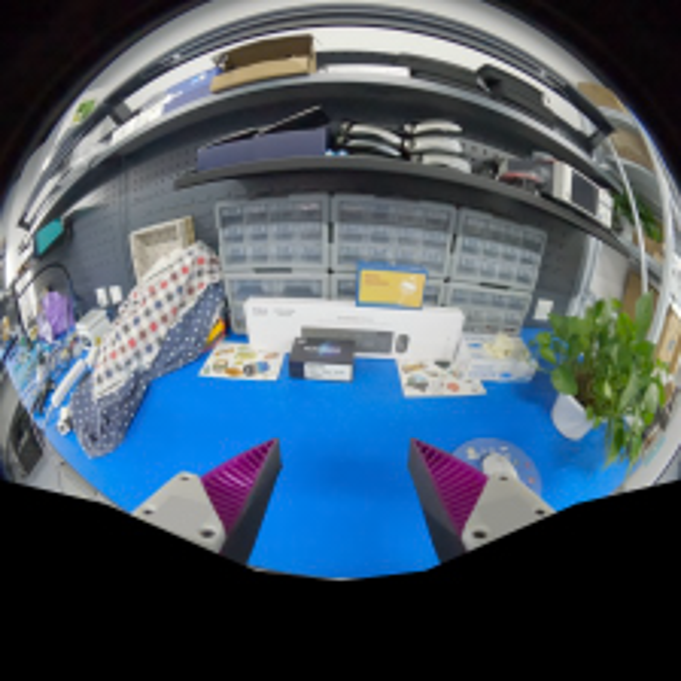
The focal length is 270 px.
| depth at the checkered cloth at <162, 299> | 21 inches |
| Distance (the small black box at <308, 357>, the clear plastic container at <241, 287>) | 11 inches |
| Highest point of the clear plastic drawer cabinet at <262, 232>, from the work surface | 14 inches |
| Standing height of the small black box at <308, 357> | 2 inches |
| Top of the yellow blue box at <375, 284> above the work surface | 9 inches |
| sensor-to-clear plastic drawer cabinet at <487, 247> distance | 22 inches |
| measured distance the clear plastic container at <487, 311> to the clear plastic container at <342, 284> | 16 inches |
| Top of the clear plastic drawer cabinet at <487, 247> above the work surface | 14 inches |
